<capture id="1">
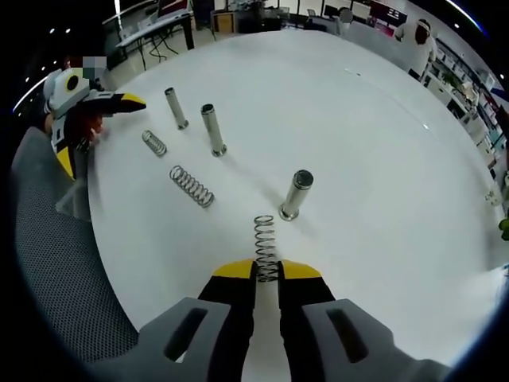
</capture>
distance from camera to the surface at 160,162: 17.1cm
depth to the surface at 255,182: 15.7cm
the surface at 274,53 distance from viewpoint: 33.8cm
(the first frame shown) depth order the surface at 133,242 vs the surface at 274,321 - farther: the surface at 133,242
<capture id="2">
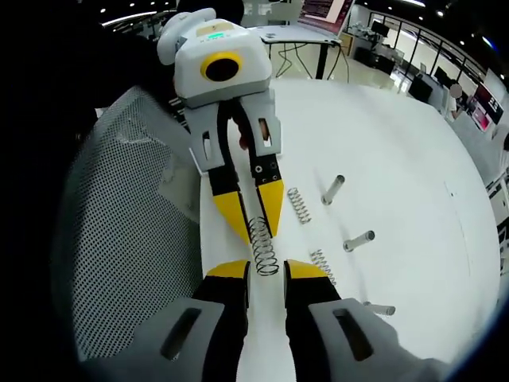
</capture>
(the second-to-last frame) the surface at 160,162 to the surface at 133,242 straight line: 9.5cm
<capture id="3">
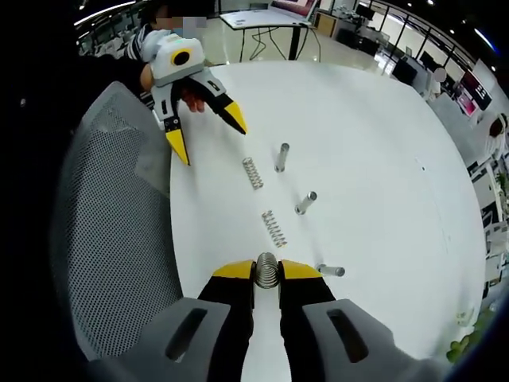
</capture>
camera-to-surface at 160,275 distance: 20.3cm
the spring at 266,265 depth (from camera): 11.4cm
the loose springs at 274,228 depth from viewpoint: 23.2cm
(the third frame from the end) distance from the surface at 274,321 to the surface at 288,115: 22.7cm
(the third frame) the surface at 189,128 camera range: 31.0cm
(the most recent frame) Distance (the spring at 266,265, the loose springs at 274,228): 11.9cm
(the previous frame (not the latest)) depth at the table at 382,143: 30.2cm
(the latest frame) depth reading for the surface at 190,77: 19.2cm
